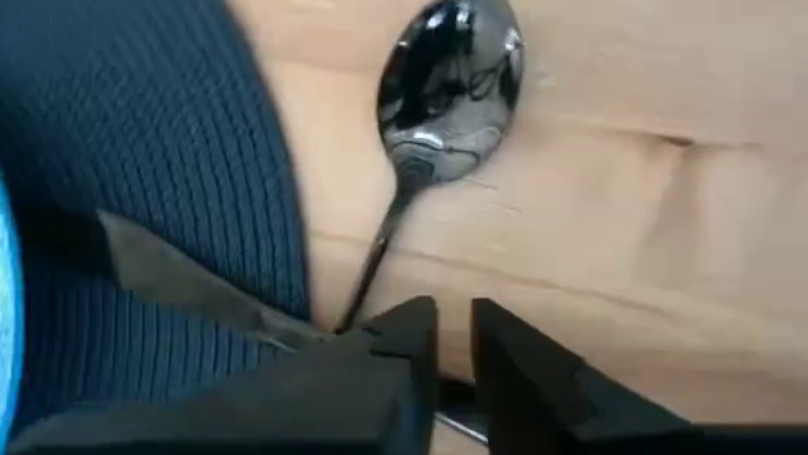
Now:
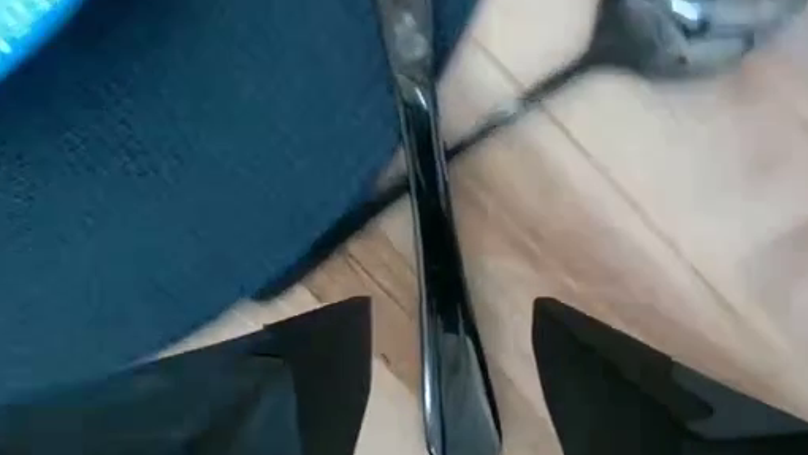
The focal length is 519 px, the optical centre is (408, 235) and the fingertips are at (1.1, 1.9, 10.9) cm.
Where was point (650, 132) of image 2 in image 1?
[486, 213]
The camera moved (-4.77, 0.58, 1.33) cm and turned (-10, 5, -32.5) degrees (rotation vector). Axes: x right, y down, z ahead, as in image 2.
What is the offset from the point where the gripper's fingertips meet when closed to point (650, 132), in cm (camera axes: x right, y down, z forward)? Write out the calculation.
Same point in image 1: (486, 213)
Lens distortion: small
Corrected for the turn = (486, 213) rotated by (10, -5, 32.5) degrees = (468, 160)
Parallax in x = 468 − 650 = -182 px
Pixels from centre = 468 − 408 = 60 px
Depth = (focal length × move right − pixels from centre × move ahead) ÷ parallax = (519 × (-4.77) − 60 × 1.33) ÷ (-182) = (-2475.63 − 79.8) ÷ (-182) = -2555.43 ÷ (-182) = 14.0 cm
Right of the camera = (x − centre x) × depth ÷ focal length = (650 − 408) × 14.0 ÷ 519 = 6.5 cm
Down from the camera = (y − centre y) × depth ÷ focal length = (132 − 235) × 14.0 ÷ 519 = -2.8 cm
From the fingertips = (right, down, depth) − fingertips = (6.5, -2.8, 14.0) − (1.1, 1.9, 10.9) = (5.4, -4.7, 3.1) cm
Would closing now pinch that exact spot? no
